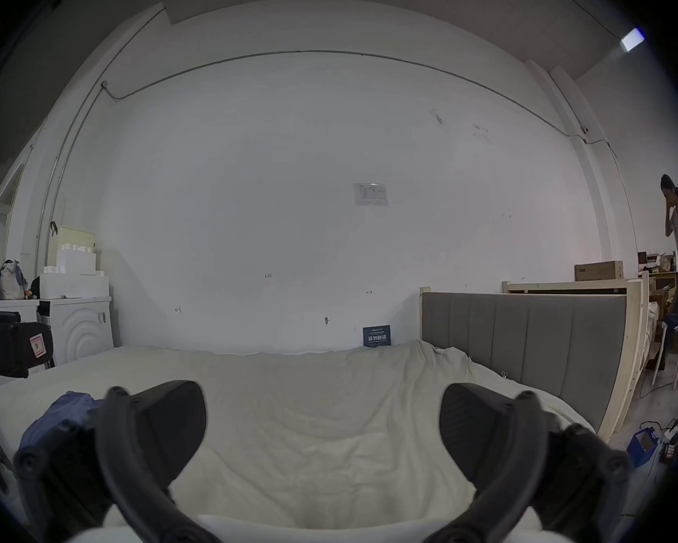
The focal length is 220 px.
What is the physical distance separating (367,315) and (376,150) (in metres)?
1.139

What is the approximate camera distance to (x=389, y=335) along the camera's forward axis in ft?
4.428

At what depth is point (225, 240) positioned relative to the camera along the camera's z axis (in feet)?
4.159

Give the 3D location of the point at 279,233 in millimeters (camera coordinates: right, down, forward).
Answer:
(-358, -232, 1315)

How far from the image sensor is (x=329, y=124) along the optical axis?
1409 millimetres

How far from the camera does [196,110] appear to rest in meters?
1.291

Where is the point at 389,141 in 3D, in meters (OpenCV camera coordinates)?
(0.383, -0.959, 1.456)

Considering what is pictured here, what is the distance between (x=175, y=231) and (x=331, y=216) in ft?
3.496

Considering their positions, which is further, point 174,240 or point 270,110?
point 270,110

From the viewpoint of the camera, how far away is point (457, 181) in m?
1.510

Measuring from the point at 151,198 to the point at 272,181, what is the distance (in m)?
0.966

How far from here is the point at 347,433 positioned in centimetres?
45.4

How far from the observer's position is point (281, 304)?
1.283 m

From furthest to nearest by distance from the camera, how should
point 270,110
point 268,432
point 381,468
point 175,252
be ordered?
1. point 270,110
2. point 175,252
3. point 268,432
4. point 381,468

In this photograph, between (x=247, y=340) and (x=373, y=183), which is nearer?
(x=247, y=340)

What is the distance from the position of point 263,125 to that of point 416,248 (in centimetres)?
140.4

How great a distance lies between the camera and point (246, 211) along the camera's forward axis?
1.298 meters

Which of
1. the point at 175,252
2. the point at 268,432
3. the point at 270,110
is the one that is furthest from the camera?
the point at 270,110

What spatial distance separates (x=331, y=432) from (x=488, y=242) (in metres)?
1.710

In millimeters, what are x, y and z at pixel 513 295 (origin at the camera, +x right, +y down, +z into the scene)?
(570, 72, 585)

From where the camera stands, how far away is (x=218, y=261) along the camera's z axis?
125.2 cm

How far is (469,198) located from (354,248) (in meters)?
1.050

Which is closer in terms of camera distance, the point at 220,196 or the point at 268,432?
the point at 268,432
